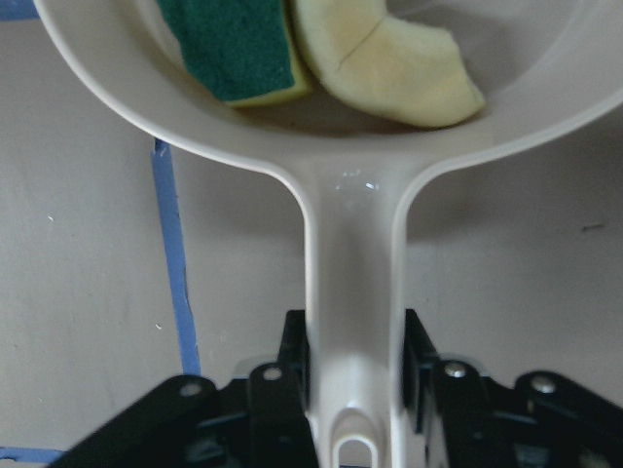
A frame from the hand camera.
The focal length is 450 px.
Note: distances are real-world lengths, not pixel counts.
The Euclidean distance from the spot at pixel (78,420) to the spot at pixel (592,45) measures 11.6 in.
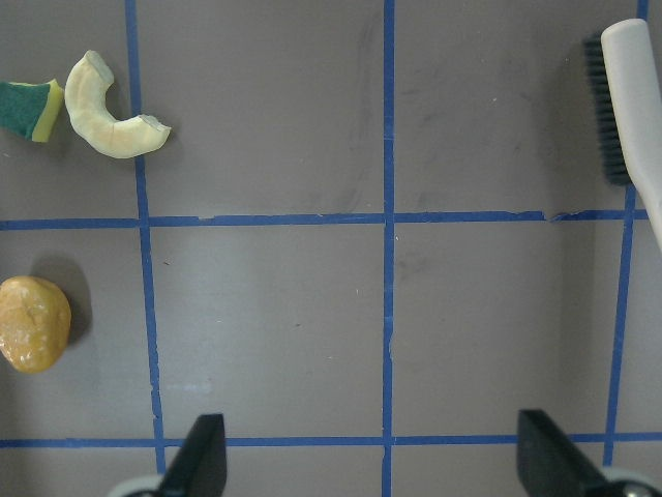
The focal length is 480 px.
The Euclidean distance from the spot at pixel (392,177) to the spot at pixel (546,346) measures 9.3 in.
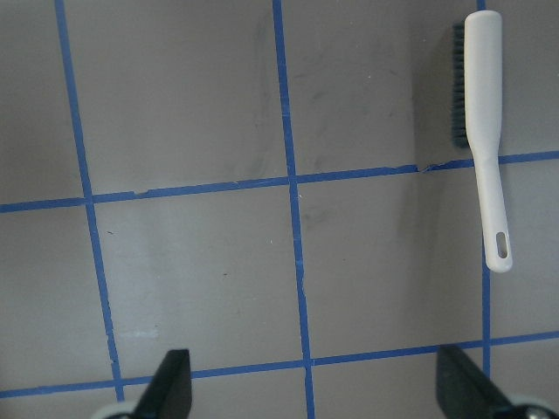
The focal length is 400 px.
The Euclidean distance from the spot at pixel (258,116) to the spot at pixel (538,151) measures 13.6 in.
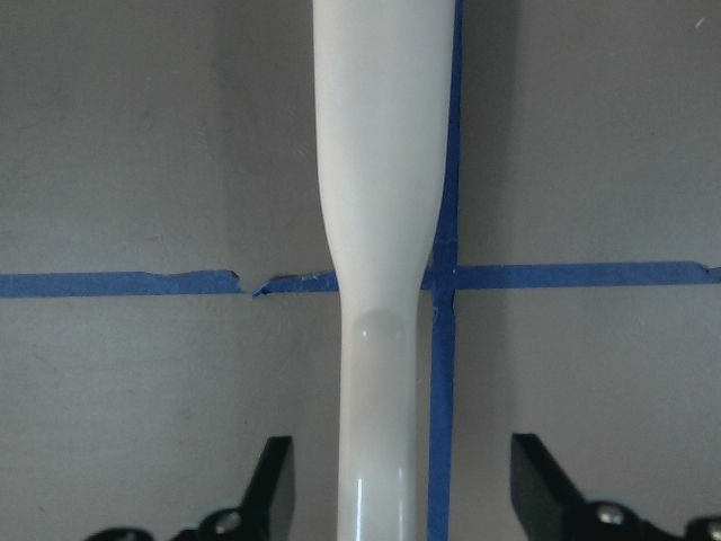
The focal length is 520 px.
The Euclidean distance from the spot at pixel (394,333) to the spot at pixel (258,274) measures 2.9 in.
